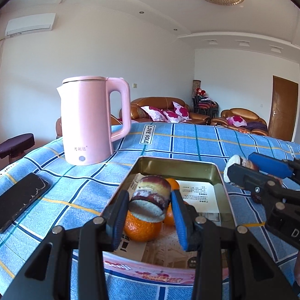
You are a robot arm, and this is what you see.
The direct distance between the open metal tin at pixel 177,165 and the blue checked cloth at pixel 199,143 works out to 19 centimeters.
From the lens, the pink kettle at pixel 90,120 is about 30 centimeters away.
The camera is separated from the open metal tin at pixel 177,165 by 26 centimeters.
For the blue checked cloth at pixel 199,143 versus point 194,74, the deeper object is point 194,74.
